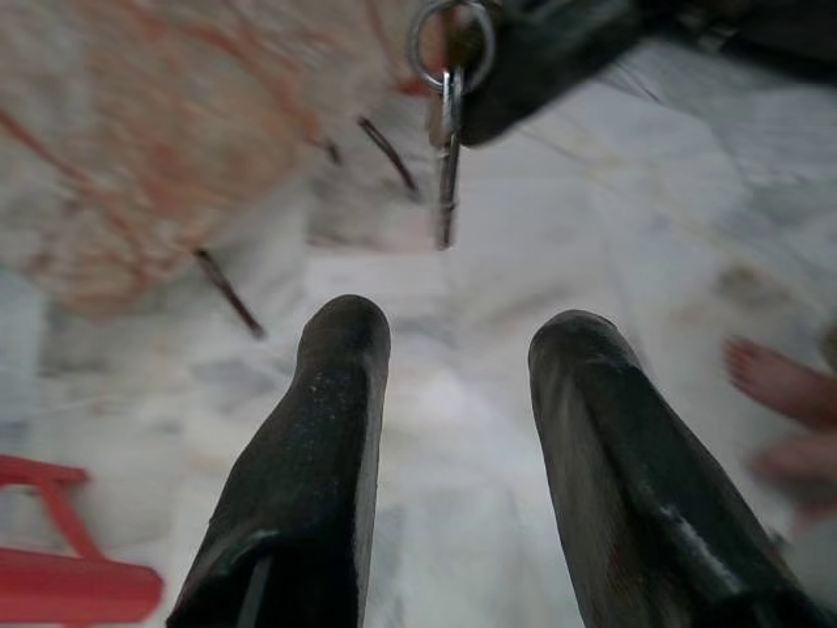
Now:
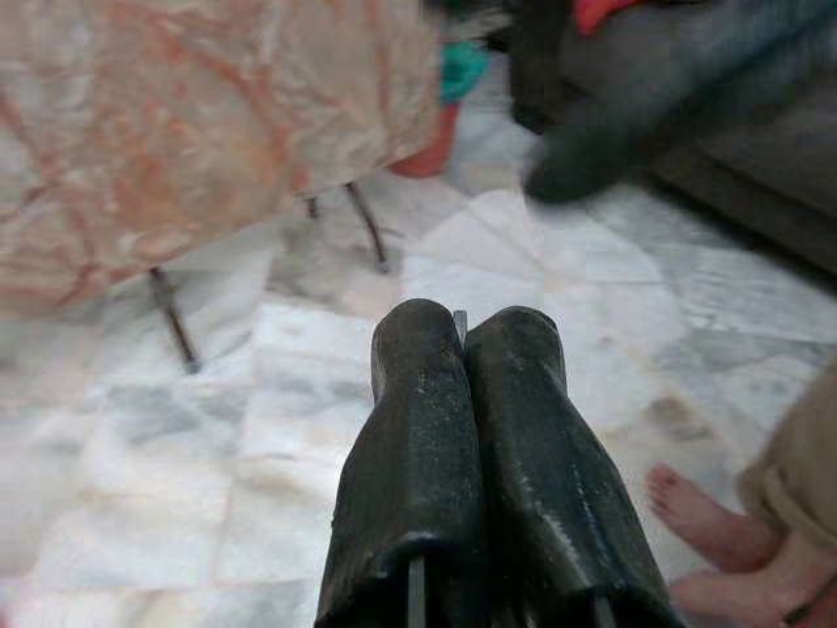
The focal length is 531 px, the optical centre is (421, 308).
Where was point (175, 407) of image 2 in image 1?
[251, 372]
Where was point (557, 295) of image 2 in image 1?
[600, 184]
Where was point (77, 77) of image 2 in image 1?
[72, 83]
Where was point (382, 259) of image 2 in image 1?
[412, 187]
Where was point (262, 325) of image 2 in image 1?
[311, 279]
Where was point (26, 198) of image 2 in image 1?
[66, 212]
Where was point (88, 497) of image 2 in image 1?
[199, 466]
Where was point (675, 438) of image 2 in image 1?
[749, 308]
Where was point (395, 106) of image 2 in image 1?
[389, 24]
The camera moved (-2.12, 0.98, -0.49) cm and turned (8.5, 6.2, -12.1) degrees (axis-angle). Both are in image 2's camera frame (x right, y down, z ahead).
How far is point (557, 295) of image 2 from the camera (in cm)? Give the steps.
Same point in image 1: (600, 184)
Lens distortion: small
Without the rotation = (600, 184) rotated by (-8.5, -6.2, 12.1) degrees = (548, 299)
Disparity in x = 548 - 557 = -9 px, too small to triangulate
Estimated depth ≈ 120.0 cm
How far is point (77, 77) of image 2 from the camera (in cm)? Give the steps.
Same point in image 1: (72, 83)
Lens distortion: small
Without the rotation = (72, 83) rotated by (-8.5, -6.2, 12.1) degrees = (58, 84)
Disparity in x = 58 - 77 = -19 px
Pixels from centre = 58 - 421 = -363 px
Depth = (focal length × move right - pixels from centre × move ahead) / disparity = (531 × (-2.12) - (-363) × (-0.49)) / (-19) = (-1125.72 - 177.87) / (-19) = -1303.59 / (-19) = 68.6 cm
